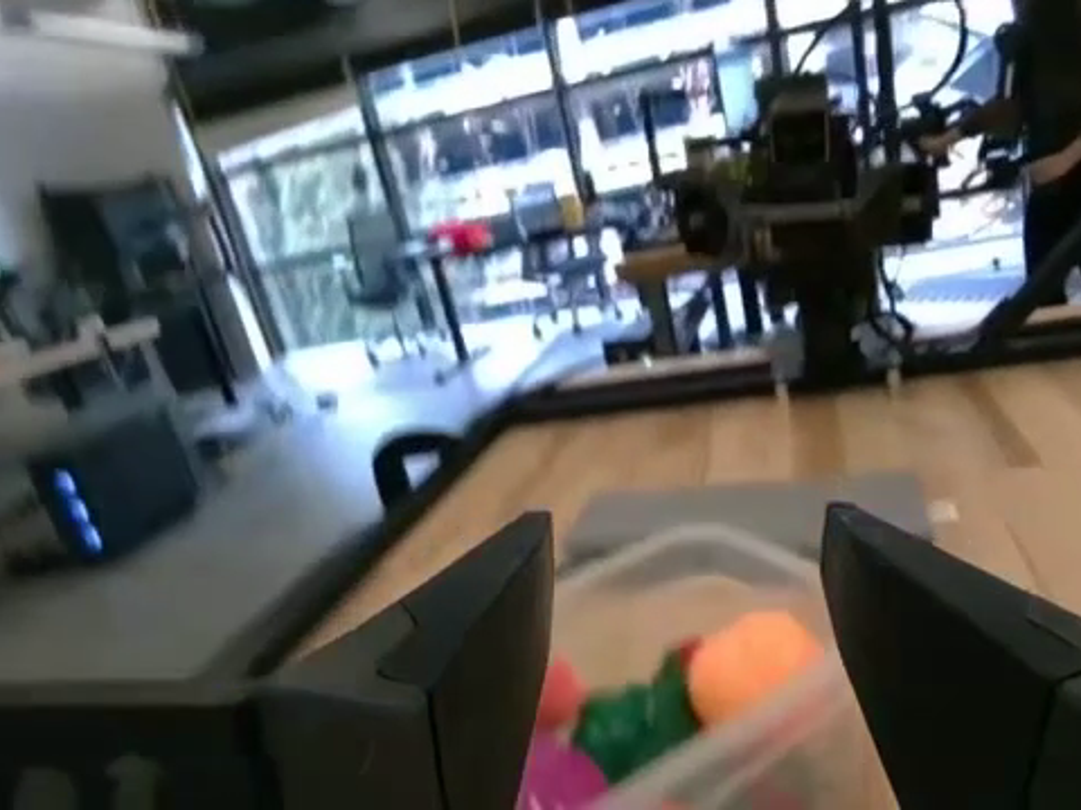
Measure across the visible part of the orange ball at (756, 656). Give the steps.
Real size ≈ 5.2 cm
Edges: (690, 695), (805, 628)
Size in pixels = √((805 - 690)² + (695 - 628)²) = 133 px
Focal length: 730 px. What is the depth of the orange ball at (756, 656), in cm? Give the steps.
Distance from the camera = focal length · real size / size in pixels = 730 · 5.2 / 133 = 28.5 cm
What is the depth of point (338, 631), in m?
0.50
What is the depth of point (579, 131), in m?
3.95
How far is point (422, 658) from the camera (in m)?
0.06
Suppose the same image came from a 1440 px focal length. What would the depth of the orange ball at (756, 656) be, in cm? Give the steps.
Distance from the camera = focal length · real size / size in pixels = 1440 · 5.2 / 133 = 56.3 cm
